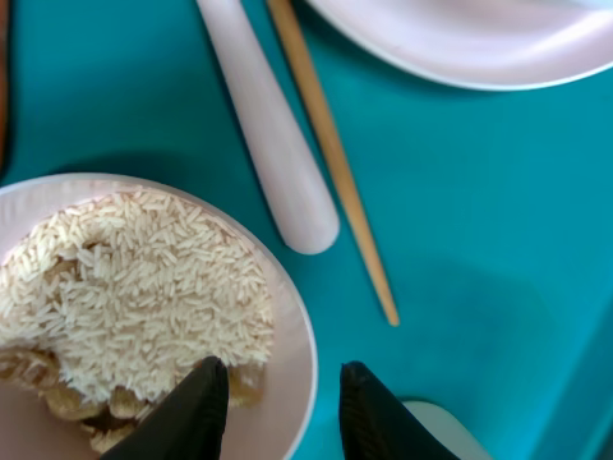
Estimate how far from the lens point (582,145) is.
Answer:
169 millimeters
Tell me the distance between point (589,150) and point (582,145).
Answer:
4 millimeters
Find the distance between point (310,51) and the camera.
Answer:
144 millimeters
Is point (473,198) or point (38,55) the nearer one?
Answer:
Point (38,55)
what is distance of point (589,150) to the camera
Answer:
170 millimeters
At what distance from the camera does point (256,429) appear?
Answer:
145 millimeters
how far away is point (68,60) from the camera in this shot
Answer:
133 millimeters
